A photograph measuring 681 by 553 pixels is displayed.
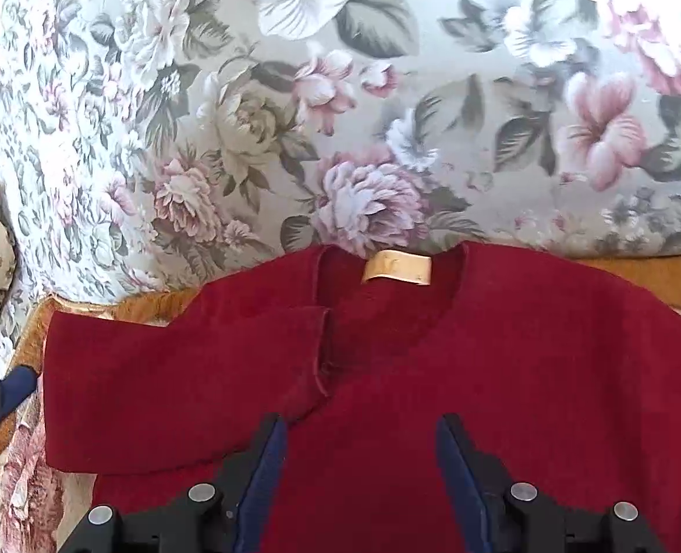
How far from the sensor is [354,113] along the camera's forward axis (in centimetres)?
20.1

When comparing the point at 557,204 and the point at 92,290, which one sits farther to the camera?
the point at 92,290

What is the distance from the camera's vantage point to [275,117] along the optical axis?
0.22m

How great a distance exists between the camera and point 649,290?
0.14m

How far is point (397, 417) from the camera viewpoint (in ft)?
0.52

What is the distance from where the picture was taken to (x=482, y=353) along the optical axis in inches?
6.52

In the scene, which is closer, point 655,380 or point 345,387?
point 655,380

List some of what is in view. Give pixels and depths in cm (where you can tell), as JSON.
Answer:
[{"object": "floral cover", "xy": [353, 94], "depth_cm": 19.6}, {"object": "blanket", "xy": [32, 477]}]

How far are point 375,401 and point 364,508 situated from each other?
0.176ft

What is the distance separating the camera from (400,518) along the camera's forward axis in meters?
0.12

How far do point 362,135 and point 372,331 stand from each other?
0.12 metres

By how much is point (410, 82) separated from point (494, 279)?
0.12 metres

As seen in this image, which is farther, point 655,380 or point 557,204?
point 557,204

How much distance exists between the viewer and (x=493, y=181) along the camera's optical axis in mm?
192

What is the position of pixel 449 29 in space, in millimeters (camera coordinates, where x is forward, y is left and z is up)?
(160, -57, 141)

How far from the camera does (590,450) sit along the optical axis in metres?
0.11

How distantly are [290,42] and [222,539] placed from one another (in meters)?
0.25

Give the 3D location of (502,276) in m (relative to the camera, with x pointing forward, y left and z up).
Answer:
(0.192, -0.093, 0.002)
